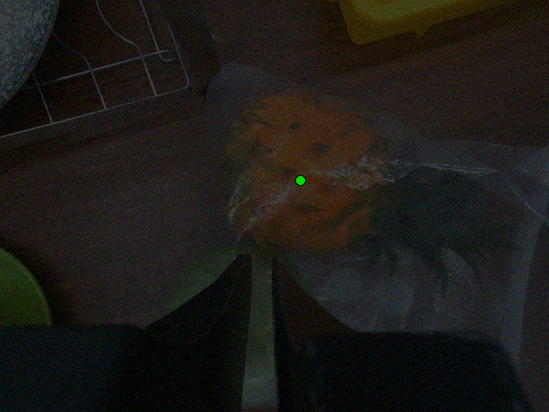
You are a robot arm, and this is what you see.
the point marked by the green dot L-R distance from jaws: 0.8 inches to the right
